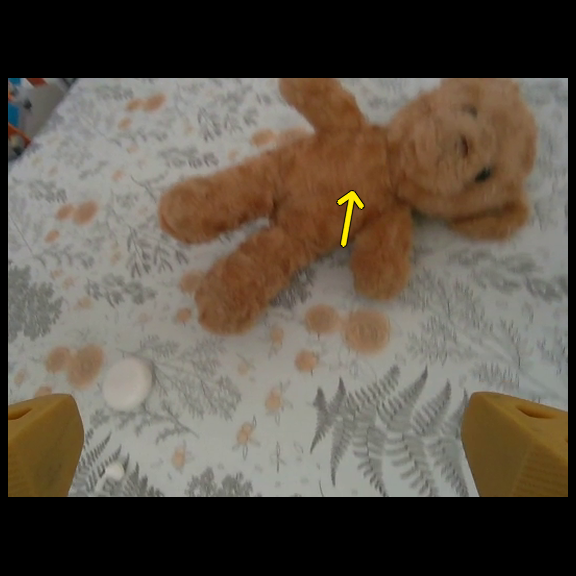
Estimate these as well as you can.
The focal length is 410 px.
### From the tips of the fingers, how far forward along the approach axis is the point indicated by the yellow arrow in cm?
~25.8 centimeters.

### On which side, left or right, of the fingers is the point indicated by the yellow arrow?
Right.

